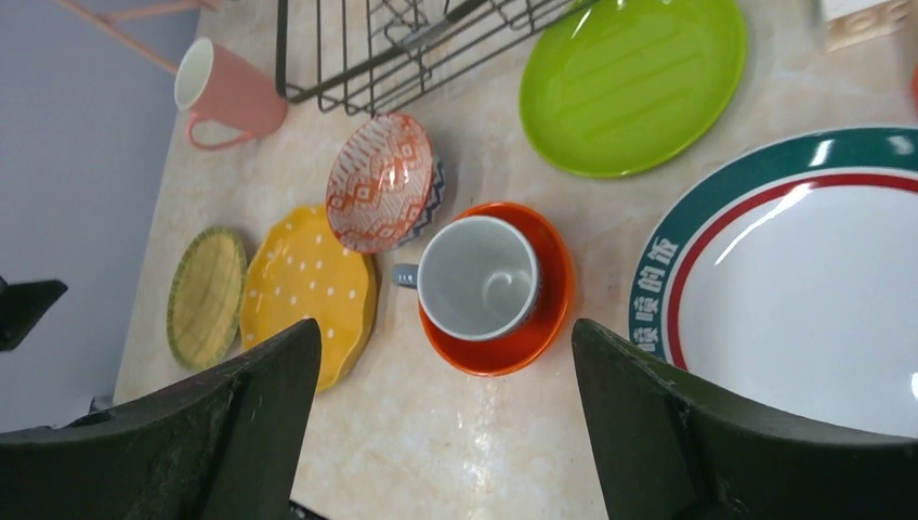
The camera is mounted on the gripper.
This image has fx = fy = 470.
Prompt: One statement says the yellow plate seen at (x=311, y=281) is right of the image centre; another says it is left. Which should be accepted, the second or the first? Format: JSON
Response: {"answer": "the second"}

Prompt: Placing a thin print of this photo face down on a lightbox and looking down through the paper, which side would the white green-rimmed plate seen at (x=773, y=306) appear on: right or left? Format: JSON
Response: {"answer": "left"}

